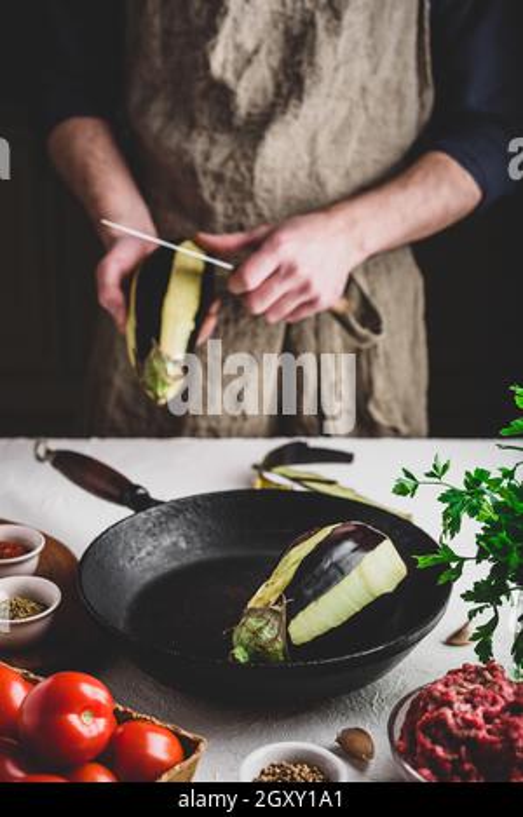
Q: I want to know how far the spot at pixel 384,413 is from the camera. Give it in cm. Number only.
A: 193.6
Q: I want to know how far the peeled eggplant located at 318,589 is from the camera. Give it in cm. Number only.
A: 111.8
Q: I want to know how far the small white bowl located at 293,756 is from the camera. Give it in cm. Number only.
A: 104.4
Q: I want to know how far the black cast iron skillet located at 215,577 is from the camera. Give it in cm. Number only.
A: 129.7
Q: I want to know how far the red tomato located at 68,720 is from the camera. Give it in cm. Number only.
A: 100.9
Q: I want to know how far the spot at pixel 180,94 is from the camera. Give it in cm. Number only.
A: 180.8
